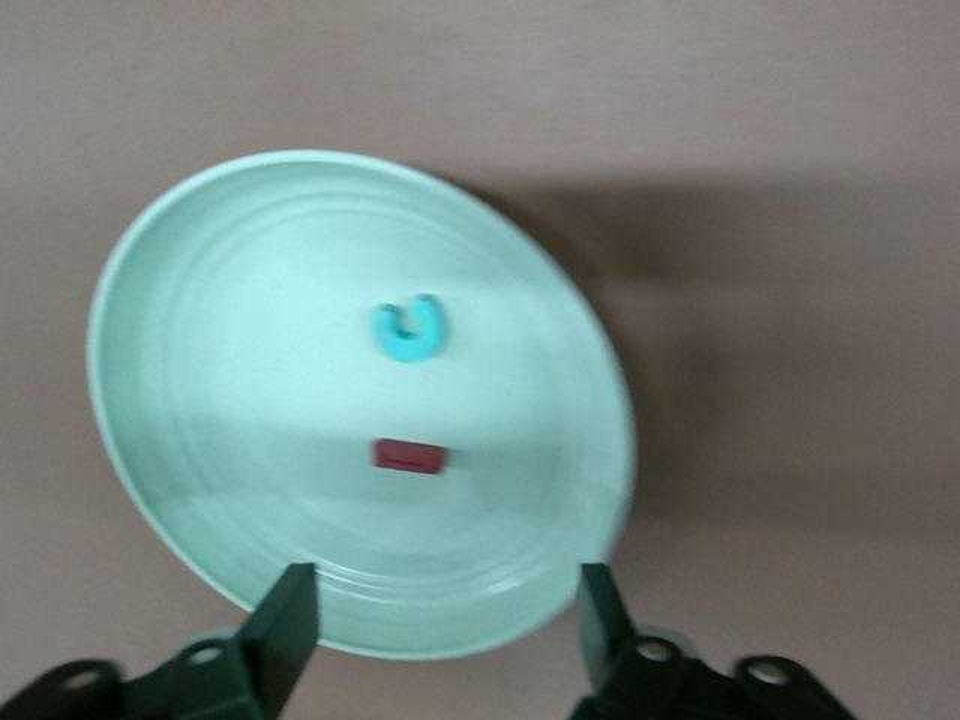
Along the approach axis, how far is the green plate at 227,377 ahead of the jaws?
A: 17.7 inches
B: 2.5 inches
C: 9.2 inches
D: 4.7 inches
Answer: B
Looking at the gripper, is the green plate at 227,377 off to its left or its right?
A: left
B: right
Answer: A
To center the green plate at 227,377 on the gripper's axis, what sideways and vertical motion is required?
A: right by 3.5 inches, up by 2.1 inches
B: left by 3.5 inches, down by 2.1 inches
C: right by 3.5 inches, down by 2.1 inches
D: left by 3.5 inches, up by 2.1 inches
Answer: D
